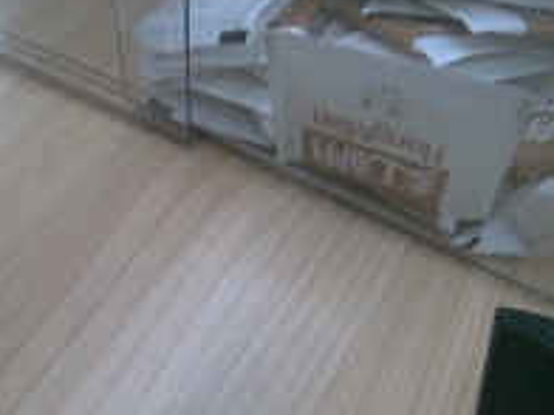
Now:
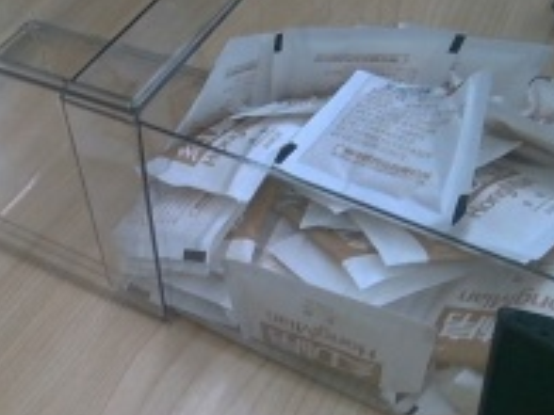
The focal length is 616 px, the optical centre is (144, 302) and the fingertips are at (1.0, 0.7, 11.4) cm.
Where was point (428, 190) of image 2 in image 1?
out of view
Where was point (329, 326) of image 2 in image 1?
[389, 119]
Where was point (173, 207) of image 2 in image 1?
out of view
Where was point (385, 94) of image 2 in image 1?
out of view
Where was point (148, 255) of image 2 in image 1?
[177, 48]
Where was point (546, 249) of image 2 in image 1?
out of view
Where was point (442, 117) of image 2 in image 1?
out of view
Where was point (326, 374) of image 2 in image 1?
[375, 200]
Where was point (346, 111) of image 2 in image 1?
out of view
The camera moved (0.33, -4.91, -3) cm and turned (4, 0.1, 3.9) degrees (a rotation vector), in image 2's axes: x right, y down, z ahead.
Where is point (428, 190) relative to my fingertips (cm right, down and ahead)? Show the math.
In image 1: out of view, so can't triangulate
Depth by eye ≈ 18.2 cm
Right of the camera = (x − centre x) × depth ÷ focal length = (428 − 144) × 18.2 ÷ 616 = 8.4 cm
Down from the camera = (y − centre y) × depth ÷ focal length = (190 − 302) × 18.2 ÷ 616 = -3.3 cm
Offset = (right, down, depth) − fingertips = (8.4, -3.3, 18.2) − (1.0, 0.7, 11.4) = (7.4, -4.0, 6.8) cm
If I closed now, would that point be between the fingertips? no
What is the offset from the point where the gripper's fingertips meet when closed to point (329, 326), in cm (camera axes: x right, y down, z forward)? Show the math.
In image 1: (389, 119)
Lens distortion: small
Corrected for the turn = (389, 119) rotated by (-4, -0.1, -3.9) degrees = (372, 149)
Shift in y = 149 − 326 = -177 px
Pixels from centre = 149 − 302 = -153 px
Depth = (focal length × move down − pixels from centre × move ahead) ÷ shift = (616 × (-4.91) − (-153) × (-3)) ÷ (-177) = (-3024.56 − 459) ÷ (-177) = -3483.56 ÷ (-177) = 19.7 cm
Right of the camera = (x − centre x) × depth ÷ focal length = (329 − 144) × 19.7 ÷ 616 = 5.9 cm
Down from the camera = (y − centre y) × depth ÷ focal length = (326 − 302) × 19.7 ÷ 616 = 0.8 cm
Offset = (right, down, depth) − fingertips = (5.9, 0.8, 19.7) − (1.0, 0.7, 11.4) = (4.9, 0.1, 8.3) cm
If I closed now, would that point be between the fingertips? no
